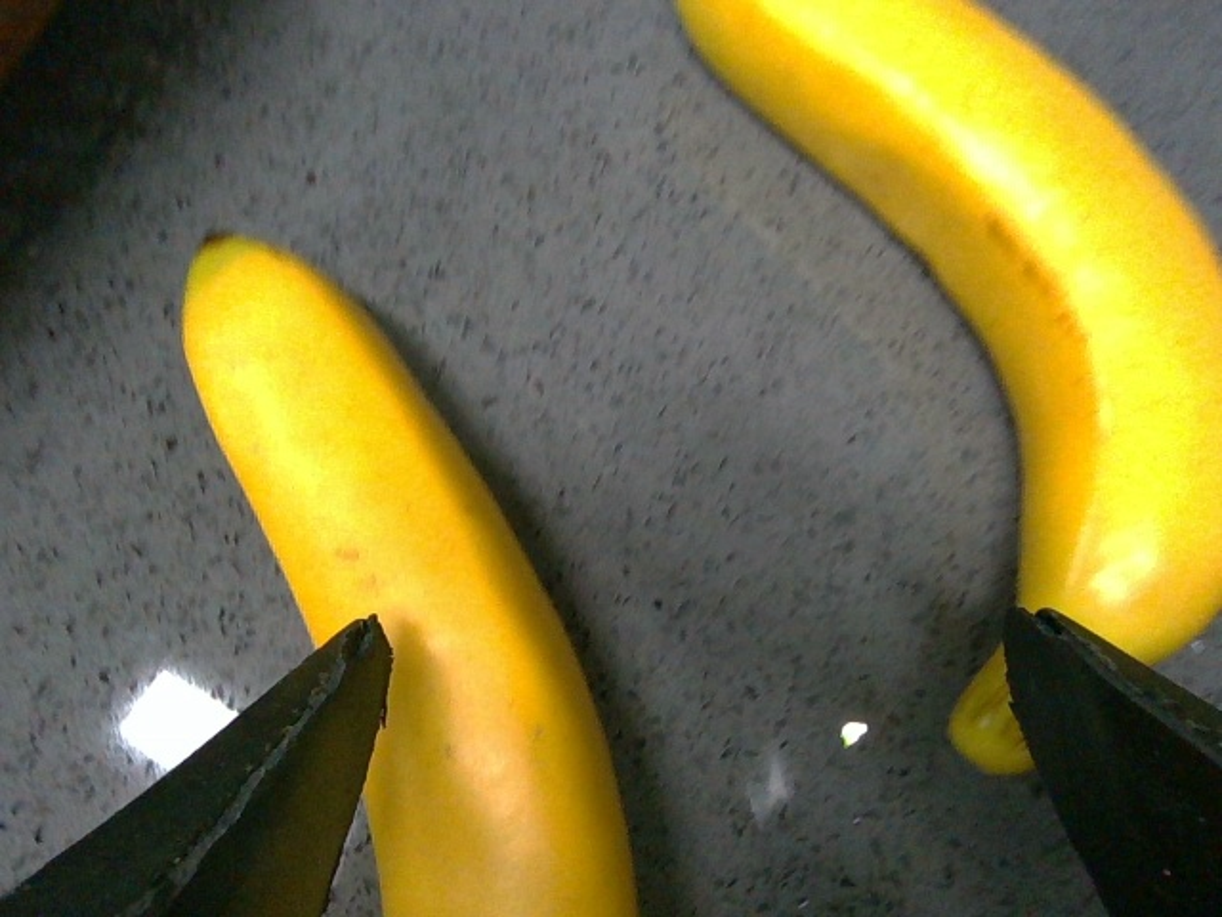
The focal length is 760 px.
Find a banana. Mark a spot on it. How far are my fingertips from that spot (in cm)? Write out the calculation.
Where the fingertips would meet: pixel (671, 638), depth ≈ 10.0 cm
Banana: pixel (489, 791), depth ≈ 11.1 cm
Forward = object depth − fingertip depth = 11.1 − 10.0 = 1.1 cm
Right of the fingertips ≈ -2.6 cm
Down from the fingertips ≈ 2.5 cm
Distance = √(forward² + right² + down²) = √(1.1² + (-2.6)² + 2.5²) = 3.8 cm
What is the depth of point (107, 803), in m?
0.137
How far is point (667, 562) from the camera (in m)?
0.156
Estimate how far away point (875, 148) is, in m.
0.158
